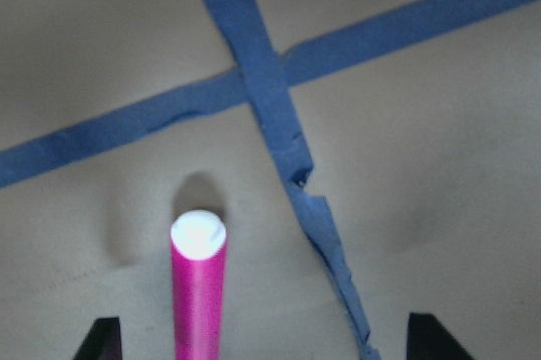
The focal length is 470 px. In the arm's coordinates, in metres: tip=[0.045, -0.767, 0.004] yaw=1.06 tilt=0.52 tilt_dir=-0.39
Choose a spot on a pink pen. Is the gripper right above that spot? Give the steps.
Pink pen: at (197, 304)
Going straight down, the gripper lands at: (260, 313)
Gap right in the picture: about -0.021 m
Gap up in the picture: about 0.026 m
Picture right, in the arm's axes = (cos(yaw), sin(yaw)) = (cos(1.06), sin(1.06)) = (0.489, 0.872)
Picture up, in the arm's axes = (-sin(yaw), cos(yaw)) = (-0.872, 0.489)
Move = gap right * picture right + gap up * picture up = -0.021 * (0.489, 0.872) + 0.026 * (-0.872, 0.489) = (-0.033, -0.006) m
New position = tip + move = (0.045, -0.767) + (-0.033, -0.006) = (0.012, -0.773) m
Length of the move = sqrt((-0.033)^2 + (-0.006)^2) = 0.034 m
Lined up (within 0.02 m)? 0.034 >= 0.02, so no
